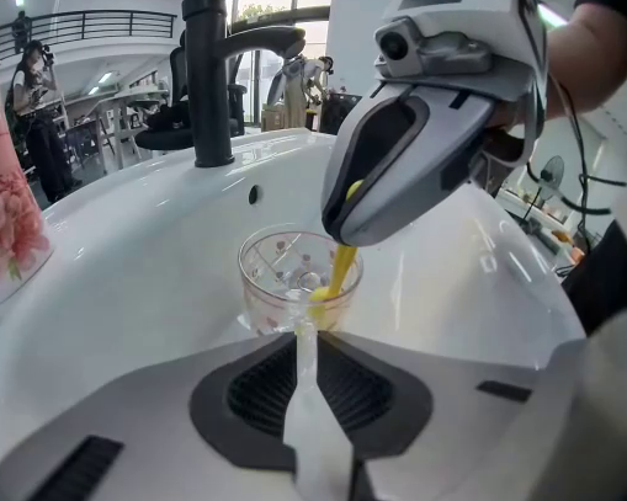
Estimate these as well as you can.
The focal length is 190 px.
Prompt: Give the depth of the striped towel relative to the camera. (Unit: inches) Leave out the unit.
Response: not visible

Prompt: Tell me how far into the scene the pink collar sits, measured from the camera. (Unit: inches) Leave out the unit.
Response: not visible

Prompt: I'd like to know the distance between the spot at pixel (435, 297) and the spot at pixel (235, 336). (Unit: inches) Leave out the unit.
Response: 9.7

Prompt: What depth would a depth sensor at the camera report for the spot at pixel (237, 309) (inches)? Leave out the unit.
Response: 7.2

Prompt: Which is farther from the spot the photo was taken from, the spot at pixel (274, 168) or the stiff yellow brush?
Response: spot at pixel (274, 168)

